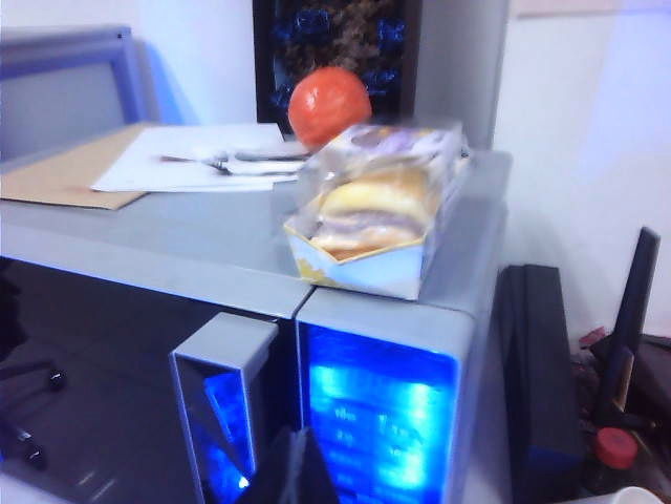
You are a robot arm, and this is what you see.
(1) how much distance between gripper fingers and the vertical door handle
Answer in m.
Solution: roughly 0.128m
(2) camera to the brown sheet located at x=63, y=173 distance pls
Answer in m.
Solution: roughly 0.396m
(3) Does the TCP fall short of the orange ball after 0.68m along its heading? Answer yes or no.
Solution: no
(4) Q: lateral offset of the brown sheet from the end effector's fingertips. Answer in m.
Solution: left 0.228m
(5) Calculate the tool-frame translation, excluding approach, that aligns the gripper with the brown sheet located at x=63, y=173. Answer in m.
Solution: left 0.228m; down 0.072m
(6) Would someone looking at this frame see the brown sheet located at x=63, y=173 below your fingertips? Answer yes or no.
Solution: no
